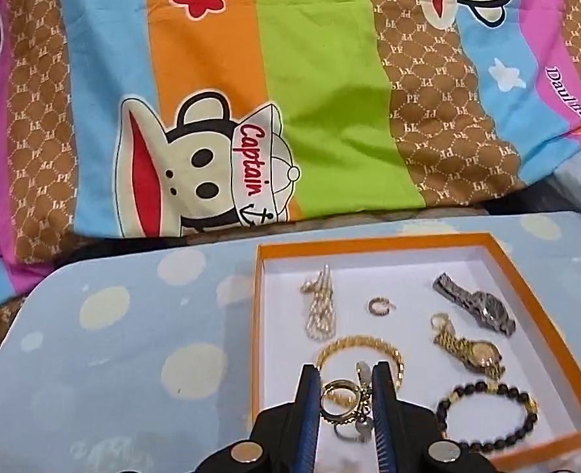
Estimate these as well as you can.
**In terms of distance from the camera, by what margin does the point at (191, 451) exceed the point at (447, 462)? Use inches. Format: JSON**
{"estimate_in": 5.9}

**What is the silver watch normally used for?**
It is worn on the wrist to tell the time.

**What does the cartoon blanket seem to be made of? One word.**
Fabric

**The silver watch at (477, 303) vs the striped cartoon blanket at (279, 44), which is nearer the lens? Format: JSON**
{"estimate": "silver watch"}

**I'd like to know the distance between the silver watch at (477, 303) and the striped cartoon blanket at (279, 44). Use inches. Format: JSON**
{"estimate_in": 14.5}

**The point at (32, 313) and the gold watch at (474, 348): which of them is farther from the lens? Format: JSON**
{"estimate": "point at (32, 313)"}

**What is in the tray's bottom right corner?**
It is a bracelet of black beads with some gold ones.

